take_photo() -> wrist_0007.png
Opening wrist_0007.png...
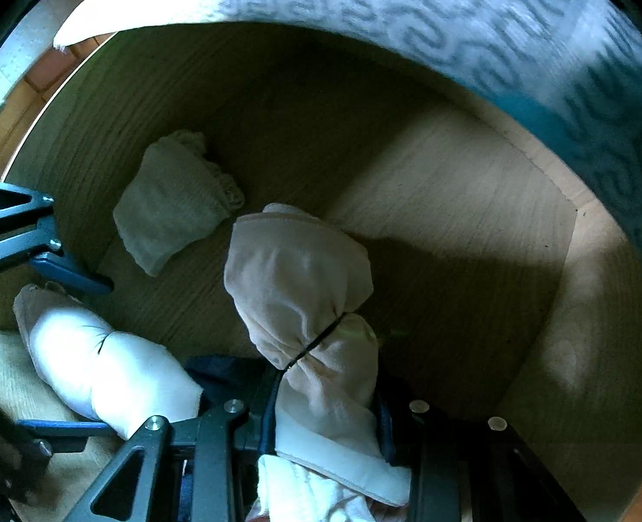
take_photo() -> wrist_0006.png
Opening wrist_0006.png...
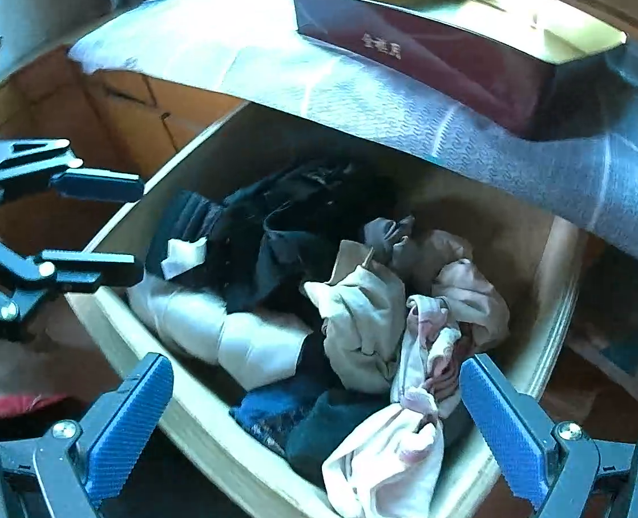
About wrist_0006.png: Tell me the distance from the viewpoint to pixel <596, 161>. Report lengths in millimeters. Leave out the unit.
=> 172
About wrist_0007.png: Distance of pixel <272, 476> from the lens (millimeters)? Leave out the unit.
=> 58
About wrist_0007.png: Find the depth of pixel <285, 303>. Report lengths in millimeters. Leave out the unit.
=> 90
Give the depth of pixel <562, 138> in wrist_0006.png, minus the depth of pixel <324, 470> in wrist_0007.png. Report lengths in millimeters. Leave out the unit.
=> 127
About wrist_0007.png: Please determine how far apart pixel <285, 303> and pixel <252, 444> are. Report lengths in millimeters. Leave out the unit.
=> 47
